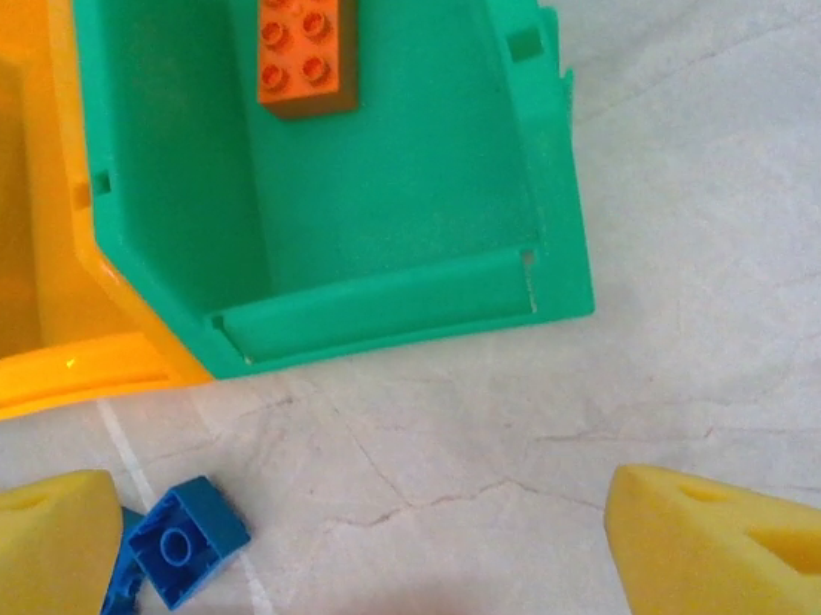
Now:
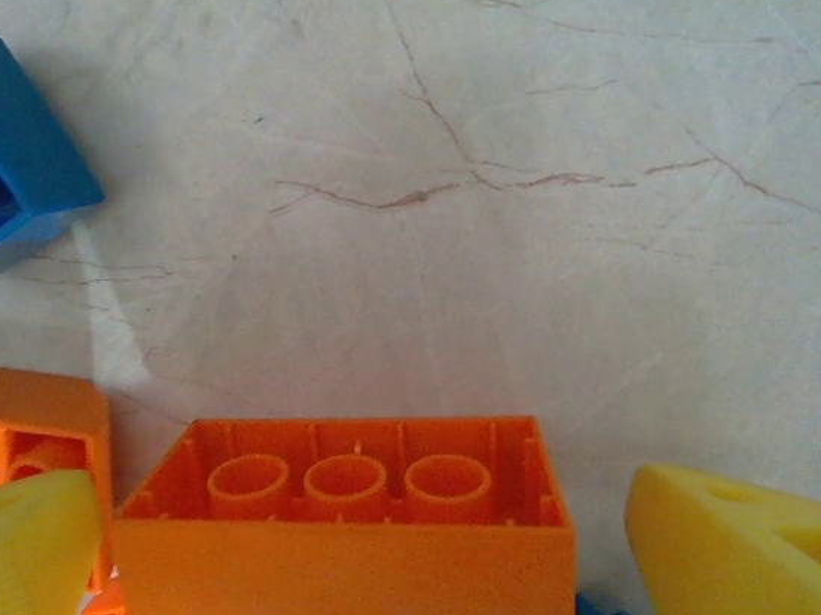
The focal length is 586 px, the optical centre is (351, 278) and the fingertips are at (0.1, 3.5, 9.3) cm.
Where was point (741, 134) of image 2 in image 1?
[515, 466]
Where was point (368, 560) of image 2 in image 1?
out of view
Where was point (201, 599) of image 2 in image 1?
out of view
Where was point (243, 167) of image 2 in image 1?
[308, 514]
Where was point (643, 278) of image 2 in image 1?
[497, 541]
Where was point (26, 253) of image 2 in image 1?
[221, 570]
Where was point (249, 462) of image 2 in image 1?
out of view
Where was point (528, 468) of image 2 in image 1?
out of view
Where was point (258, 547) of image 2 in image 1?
out of view
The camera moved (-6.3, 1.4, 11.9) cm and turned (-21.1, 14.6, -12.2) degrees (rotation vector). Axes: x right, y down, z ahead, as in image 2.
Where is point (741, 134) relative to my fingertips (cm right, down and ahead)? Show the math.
Same point in image 1: (515, 466)
Lens distortion: small
Without the rotation = (515, 466) rotated by (21.1, -14.6, 12.2) degrees = (339, 255)
Disparity in x = 339 - 741 = -402 px
Pixels from centre = 339 - 351 = -12 px
Depth = (focal length × move right - pixels from centre × move ahead) / disparity = (586 × (-6.3) - (-12) × 11.9) / (-402) = (-3691.8 - (-142.8)) / (-402) = -3549 / (-402) = 8.8 cm
Right of the camera = (x - centre x) × depth / focal length = (741 - 351) × 8.8 / 586 = 5.9 cm
Down from the camera = (y - centre y) × depth / focal length = (134 - 278) × 8.8 / 586 = -2.2 cm
From the fingertips = (right, down, depth) - fingertips = (5.9, -2.2, 8.8) - (0.1, 3.5, 9.3) = (5.8, -5.7, -0.5) cm
Between the fingers? no
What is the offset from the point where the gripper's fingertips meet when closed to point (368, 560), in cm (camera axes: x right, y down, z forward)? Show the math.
Same point in image 1: out of view, so can't triangulate
Estimated depth ≈ 7.6 cm
Right of the camera = (x - centre x) × depth / focal length = (368 - 351) × 7.6 / 586 = 0.2 cm
Down from the camera = (y - centre y) × depth / focal length = (560 - 278) × 7.6 / 586 = 3.7 cm
From the fingertips = (right, down, depth) - fingertips = (0.2, 3.7, 7.6) - (0.1, 3.5, 9.3) = (0.1, 0.2, -1.7) cm
Between the fingers? yes
